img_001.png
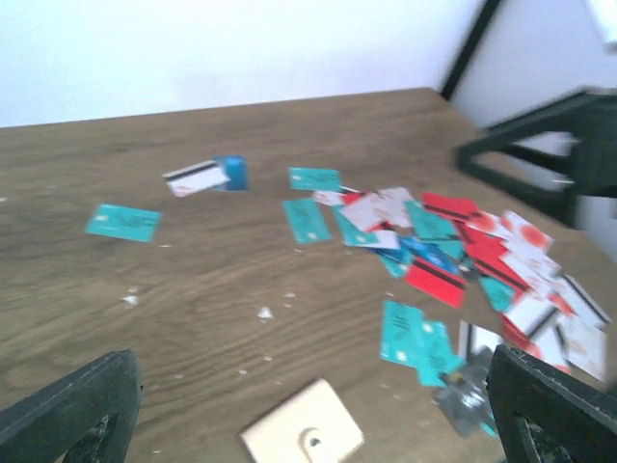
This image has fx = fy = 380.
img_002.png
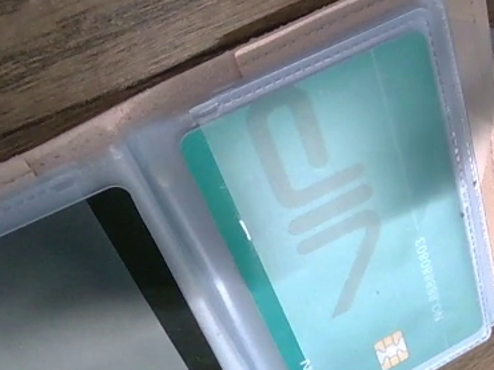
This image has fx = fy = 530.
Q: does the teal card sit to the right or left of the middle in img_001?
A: Left.
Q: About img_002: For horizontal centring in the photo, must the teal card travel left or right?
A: Left.
